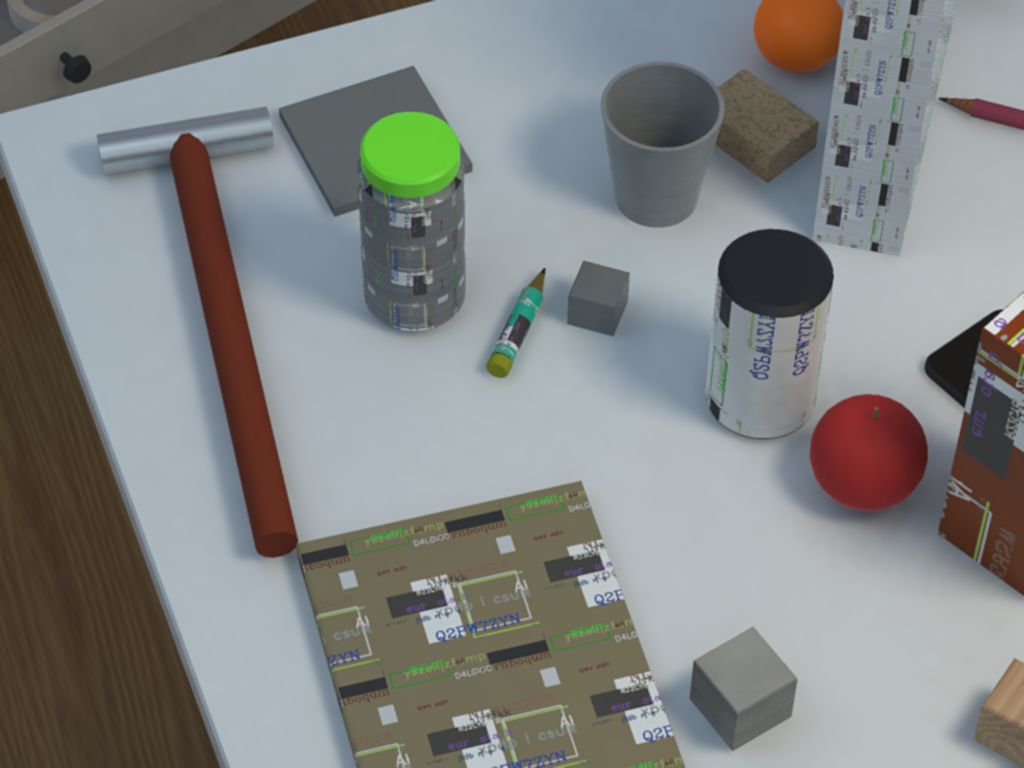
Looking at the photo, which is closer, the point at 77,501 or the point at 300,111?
the point at 300,111

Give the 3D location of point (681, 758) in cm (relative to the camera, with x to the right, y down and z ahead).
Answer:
(9.2, 20.3, 152.5)

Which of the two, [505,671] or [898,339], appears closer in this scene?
[505,671]

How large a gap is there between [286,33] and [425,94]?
3.947 feet

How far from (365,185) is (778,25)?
13.38 inches

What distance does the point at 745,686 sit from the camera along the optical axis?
152.2 cm

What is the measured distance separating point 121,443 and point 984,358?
515 mm

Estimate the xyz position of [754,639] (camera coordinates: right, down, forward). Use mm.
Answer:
(133, 140, 1541)

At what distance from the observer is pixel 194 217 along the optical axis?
1.75m

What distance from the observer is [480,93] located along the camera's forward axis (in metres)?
1.85

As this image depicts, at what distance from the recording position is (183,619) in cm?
159.4

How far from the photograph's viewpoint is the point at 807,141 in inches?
71.19

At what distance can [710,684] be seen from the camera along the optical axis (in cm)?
152.7

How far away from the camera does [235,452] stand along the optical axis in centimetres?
164.8

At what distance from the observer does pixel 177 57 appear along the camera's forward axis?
109.66 inches

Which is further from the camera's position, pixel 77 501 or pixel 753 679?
pixel 77 501

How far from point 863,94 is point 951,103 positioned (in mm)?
193
